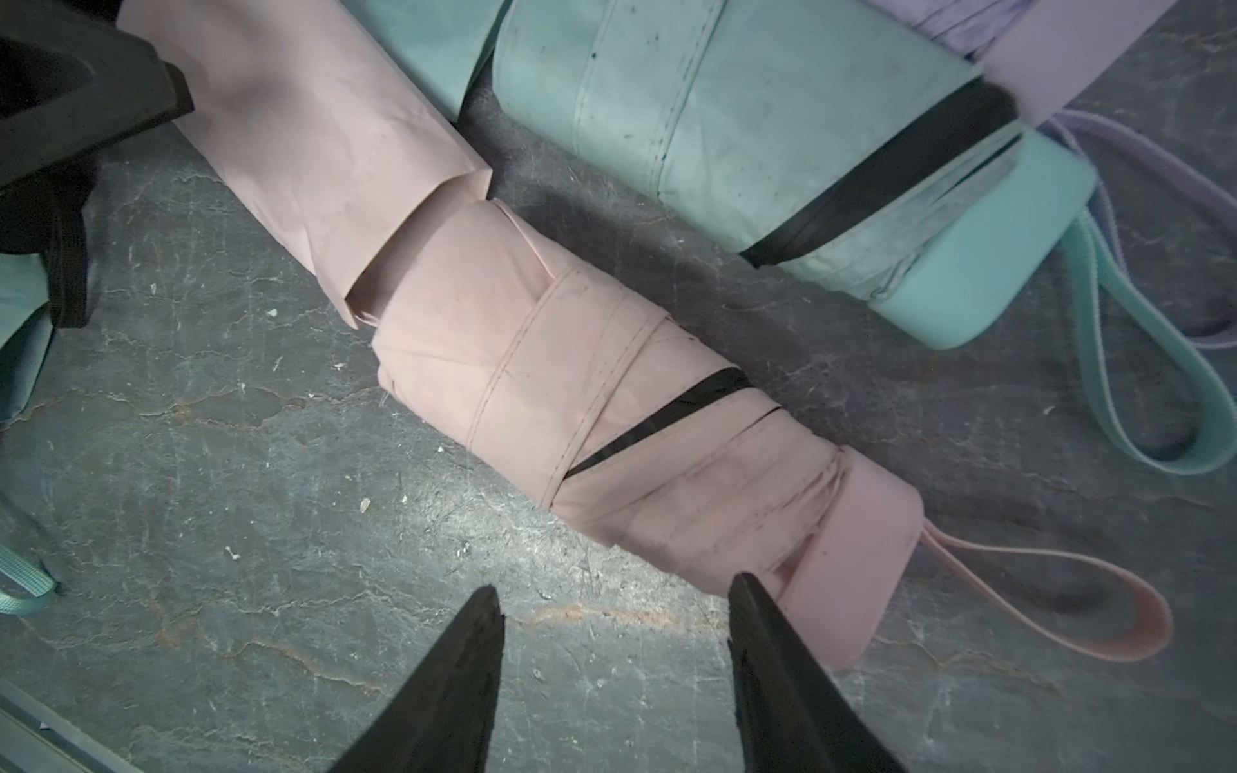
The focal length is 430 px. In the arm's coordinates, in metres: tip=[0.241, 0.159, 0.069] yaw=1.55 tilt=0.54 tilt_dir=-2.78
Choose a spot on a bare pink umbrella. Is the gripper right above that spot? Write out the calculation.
Bare pink umbrella: pixel (547, 368)
Spot straight below the gripper: (634, 568)
Offset right in the picture ≈ -0.022 m
Offset up in the picture ≈ 0.054 m
Picture right, in the arm's axes = (cos(yaw), sin(yaw)) = (cos(1.55), sin(1.55)) = (0.021, 1.000)
Picture up, in the arm's axes = (-sin(yaw), cos(yaw)) = (-1.000, 0.021)
Move = offset right * picture right + offset up * picture up = -0.022 * (0.021, 1.000) + 0.054 * (-1.000, 0.021) = (-0.054, -0.021) m
Target = tip + move = (0.241, 0.159) + (-0.054, -0.021) = (0.187, 0.138) m
Distance to move = sqrt((-0.054)^2 + (-0.021)^2) = 0.058 m
Lined up (within 0.02 m)? 0.058 >= 0.02, so no
